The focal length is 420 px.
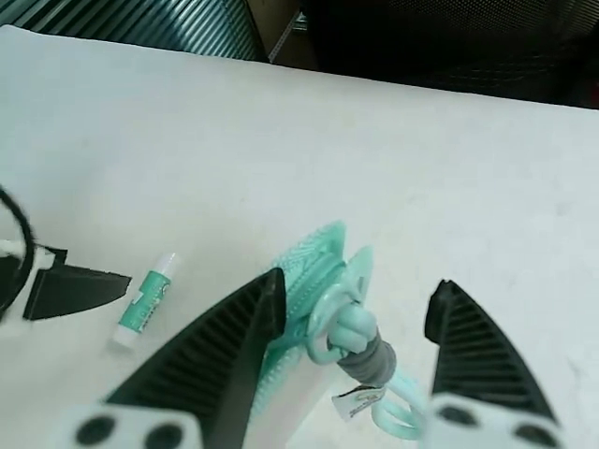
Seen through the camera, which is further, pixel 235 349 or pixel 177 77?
pixel 177 77

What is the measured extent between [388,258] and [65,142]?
1.015 ft

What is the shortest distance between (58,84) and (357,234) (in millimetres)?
336

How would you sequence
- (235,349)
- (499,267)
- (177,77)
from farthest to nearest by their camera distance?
1. (177,77)
2. (499,267)
3. (235,349)

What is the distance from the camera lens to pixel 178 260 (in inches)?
12.95

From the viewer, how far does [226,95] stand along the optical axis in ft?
1.273

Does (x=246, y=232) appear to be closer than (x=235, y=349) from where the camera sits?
No

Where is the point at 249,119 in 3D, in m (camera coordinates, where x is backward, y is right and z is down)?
(-0.374, -0.040, -0.087)

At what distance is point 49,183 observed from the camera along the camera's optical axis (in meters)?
0.377

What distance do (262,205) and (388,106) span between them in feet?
0.448

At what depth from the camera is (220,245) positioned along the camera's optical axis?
1.080 ft

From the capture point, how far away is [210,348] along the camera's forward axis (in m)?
0.098

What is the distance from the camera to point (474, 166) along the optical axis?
32.6cm

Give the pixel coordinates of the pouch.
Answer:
(314,253)

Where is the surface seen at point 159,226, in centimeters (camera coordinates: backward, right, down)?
(-34.3, -10.9, 0.7)

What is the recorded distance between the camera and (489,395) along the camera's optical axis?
0.274 ft

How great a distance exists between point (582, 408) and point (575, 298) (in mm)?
68

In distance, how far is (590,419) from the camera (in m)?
0.252
